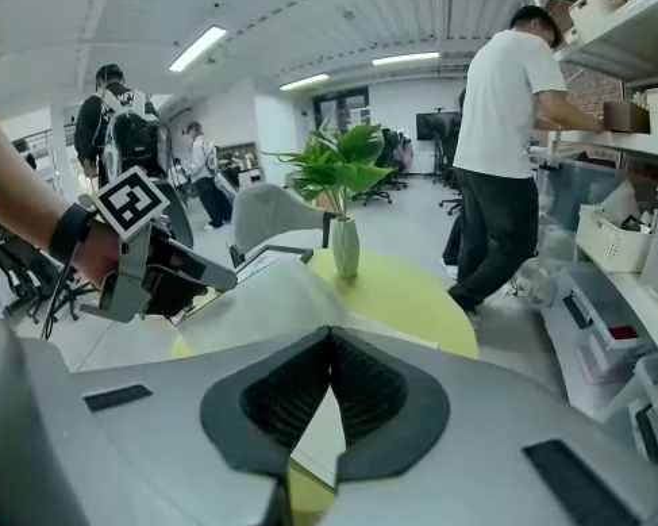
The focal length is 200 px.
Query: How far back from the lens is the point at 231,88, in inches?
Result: ~132.3 inches.
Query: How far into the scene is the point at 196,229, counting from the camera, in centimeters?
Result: ~303.1 centimeters.
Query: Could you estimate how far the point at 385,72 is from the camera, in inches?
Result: ~136.6 inches.
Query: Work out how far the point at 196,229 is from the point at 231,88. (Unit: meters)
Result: ~3.380 meters.
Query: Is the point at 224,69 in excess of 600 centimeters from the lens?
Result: No.
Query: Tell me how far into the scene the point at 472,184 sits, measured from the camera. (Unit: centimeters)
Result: ~74.0 centimeters.
